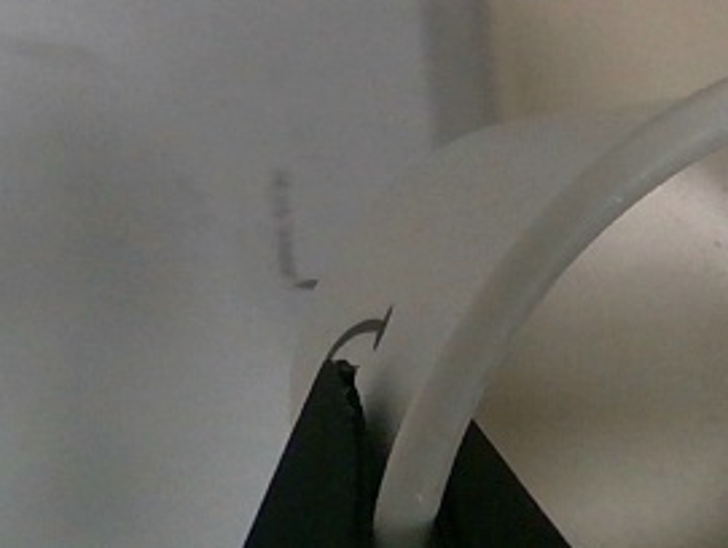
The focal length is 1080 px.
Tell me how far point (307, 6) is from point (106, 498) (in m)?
0.136

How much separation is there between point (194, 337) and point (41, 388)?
0.123 ft

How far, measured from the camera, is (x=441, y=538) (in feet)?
0.263

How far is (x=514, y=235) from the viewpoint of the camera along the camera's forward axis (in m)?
0.080

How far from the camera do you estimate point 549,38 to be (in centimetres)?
29.6

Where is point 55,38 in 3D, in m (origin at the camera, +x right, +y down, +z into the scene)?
(-0.080, -0.060, 0.266)

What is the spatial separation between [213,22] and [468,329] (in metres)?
0.215

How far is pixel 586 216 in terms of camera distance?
79 mm

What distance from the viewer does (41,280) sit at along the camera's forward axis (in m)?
0.251

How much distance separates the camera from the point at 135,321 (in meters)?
0.254

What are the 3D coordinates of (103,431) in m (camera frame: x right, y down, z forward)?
(-0.060, 0.036, 0.247)

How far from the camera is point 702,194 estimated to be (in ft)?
0.536

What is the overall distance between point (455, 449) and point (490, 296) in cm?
1.2

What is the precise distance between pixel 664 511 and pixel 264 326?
0.384 feet

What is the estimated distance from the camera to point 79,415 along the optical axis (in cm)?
24.6

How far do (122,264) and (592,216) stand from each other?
19.3 cm

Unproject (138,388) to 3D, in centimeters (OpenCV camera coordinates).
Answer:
(-5.3, 2.6, 25.1)

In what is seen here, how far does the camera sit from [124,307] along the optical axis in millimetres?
254
